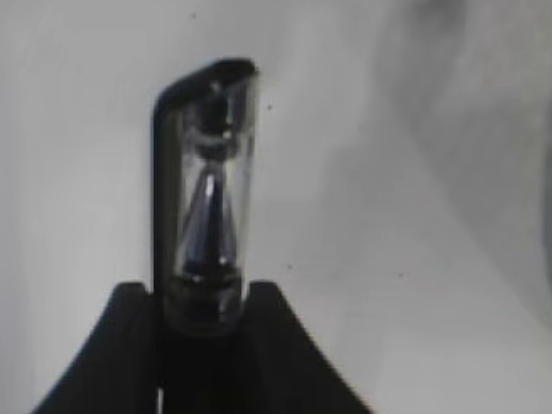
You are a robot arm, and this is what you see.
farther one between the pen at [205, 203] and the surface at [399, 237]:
the surface at [399, 237]
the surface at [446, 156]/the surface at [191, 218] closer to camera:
the surface at [191, 218]
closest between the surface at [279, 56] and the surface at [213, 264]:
the surface at [213, 264]
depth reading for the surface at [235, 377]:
0.108m
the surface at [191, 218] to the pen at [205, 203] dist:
0.003m
